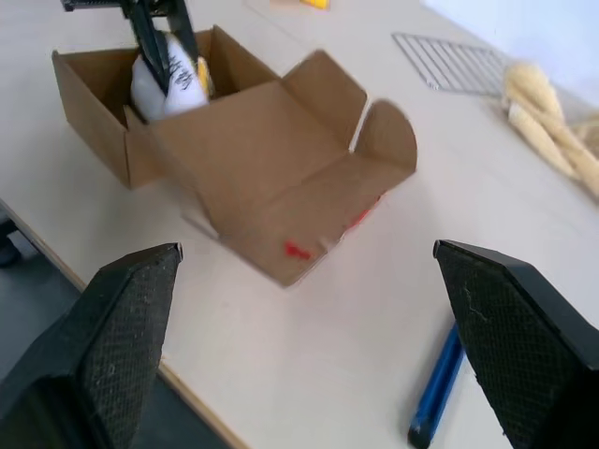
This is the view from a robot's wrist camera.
Prompt: What is the depth value of pixel x=482, y=315? Give it in inches.
Response: 3.1

Prompt: What distance is pixel x=131, y=126 from the camera at? Give it in inches.
Response: 9.3

Prompt: Can you tell how far pixel x=147, y=282 is from the camera? Give it in inches.
Response: 3.1

